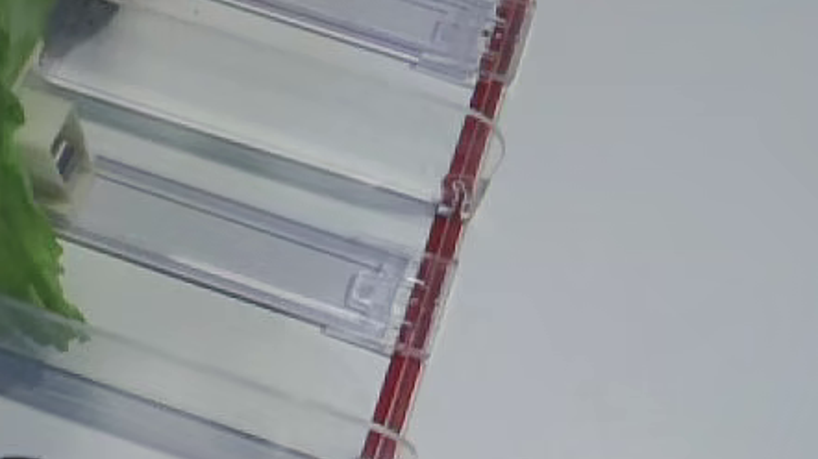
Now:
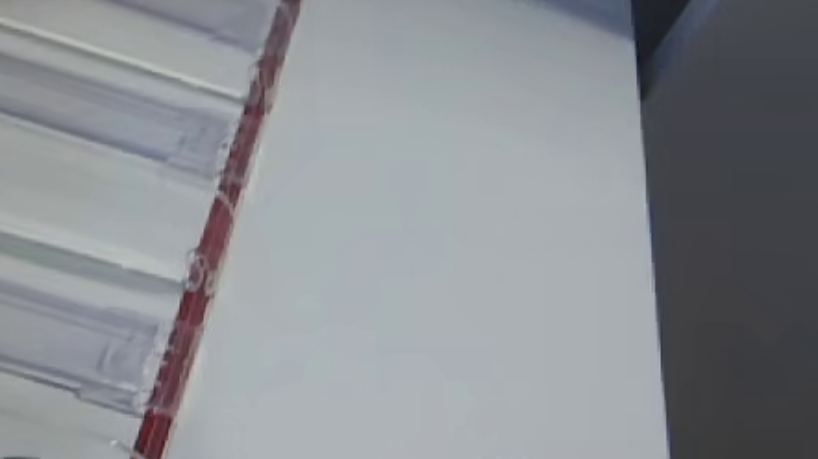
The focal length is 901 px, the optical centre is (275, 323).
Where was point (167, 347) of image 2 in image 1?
[417, 280]
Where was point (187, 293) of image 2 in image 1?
[439, 218]
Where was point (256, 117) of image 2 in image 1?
out of view
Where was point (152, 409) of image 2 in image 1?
[401, 350]
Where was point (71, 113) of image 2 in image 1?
out of view
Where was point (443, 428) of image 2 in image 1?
[726, 382]
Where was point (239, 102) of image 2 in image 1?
out of view
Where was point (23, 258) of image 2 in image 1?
[266, 174]
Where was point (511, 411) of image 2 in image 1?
[811, 364]
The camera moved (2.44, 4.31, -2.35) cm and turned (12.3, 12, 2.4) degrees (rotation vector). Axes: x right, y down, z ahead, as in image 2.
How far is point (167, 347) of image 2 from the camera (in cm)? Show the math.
In image 1: (417, 280)
Lens distortion: small
Corrected for the turn = (417, 280) rotated by (-12.3, -12, -2.4) degrees = (229, 473)
Shift in y = 473 - 347 = 126 px
Pixels from centre = 473 - 323 = 150 px
Depth = (focal length * move down - pixels from centre * move ahead) / shift = (901 * 4.31 - 150 * (-2.35)) / 126 = (3883.31 - (-352.5)) / 126 = 4235.81 / 126 = 33.6 cm
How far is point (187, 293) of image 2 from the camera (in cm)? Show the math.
In image 1: (439, 218)
Lens distortion: small
Corrected for the turn = (439, 218) rotated by (-12.3, -12, -2.4) degrees = (247, 410)
Shift in y = 410 - 293 = 117 px
Pixels from centre = 410 - 323 = 87 px
Depth = (focal length * move down - pixels from centre * move ahead) / shift = (901 * 4.31 - 87 * (-2.35)) / 117 = (3883.31 - (-204.45)) / 117 = 4087.76 / 117 = 34.9 cm
